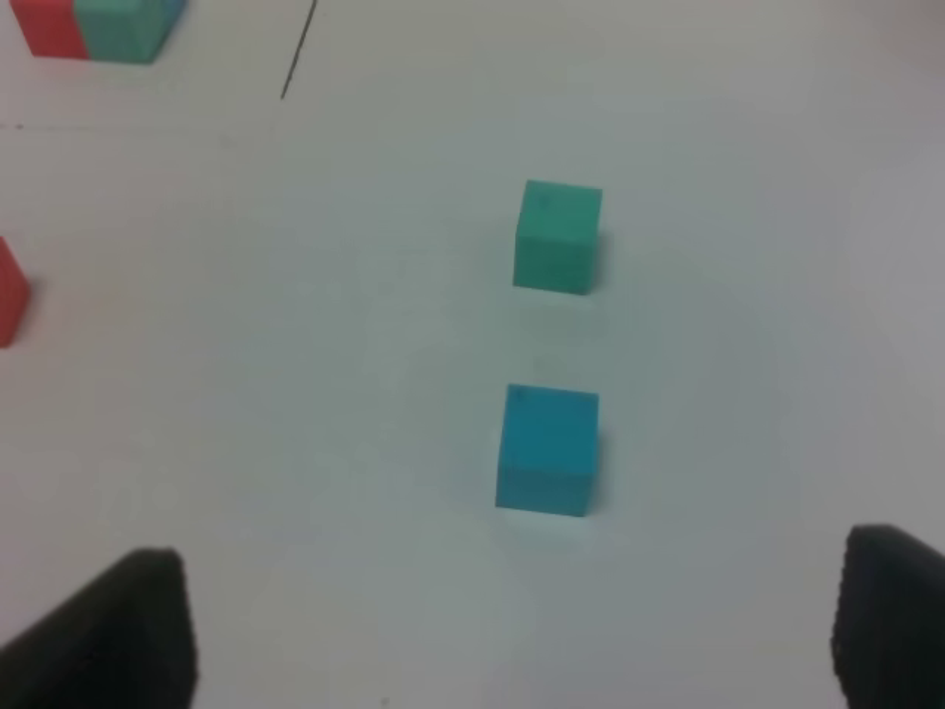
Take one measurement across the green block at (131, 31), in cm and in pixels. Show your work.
True size ≈ 5.5 cm
Opposite edges: (81, 31), (167, 31)
Size in pixels = 167 − 81 = 86 px
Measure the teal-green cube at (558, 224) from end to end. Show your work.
True size ≈ 5.6 cm
Opposite edges: (551, 289), (563, 185)
Size in pixels = √((563 − 551)² + (289 − 185)²) = 105 px
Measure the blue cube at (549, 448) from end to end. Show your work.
True size ≈ 5.5 cm
Opposite edges: (542, 511), (557, 390)
Size in pixels = √((557 − 542)² + (511 − 390)²) = 122 px
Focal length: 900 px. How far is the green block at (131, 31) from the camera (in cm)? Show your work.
Depth = focal length × true size ÷ size in pixels = 900 × 5.5 ÷ 86 = 57.6 cm
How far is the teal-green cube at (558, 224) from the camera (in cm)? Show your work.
Depth = focal length × true size ÷ size in pixels = 900 × 5.6 ÷ 105 = 48.0 cm
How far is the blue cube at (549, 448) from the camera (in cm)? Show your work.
Depth = focal length × true size ÷ size in pixels = 900 × 5.5 ÷ 122 = 40.6 cm
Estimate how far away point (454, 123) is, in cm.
58.1
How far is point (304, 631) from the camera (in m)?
0.37
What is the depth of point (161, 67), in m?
0.61
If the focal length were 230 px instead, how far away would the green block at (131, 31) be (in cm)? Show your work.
Depth = focal length × true size ÷ size in pixels = 230 × 5.5 ÷ 86 = 14.7 cm
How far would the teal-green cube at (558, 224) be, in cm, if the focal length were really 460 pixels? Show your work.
Depth = focal length × true size ÷ size in pixels = 460 × 5.6 ÷ 105 = 24.5 cm
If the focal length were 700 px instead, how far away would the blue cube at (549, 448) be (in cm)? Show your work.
Depth = focal length × true size ÷ size in pixels = 700 × 5.5 ÷ 122 = 31.6 cm
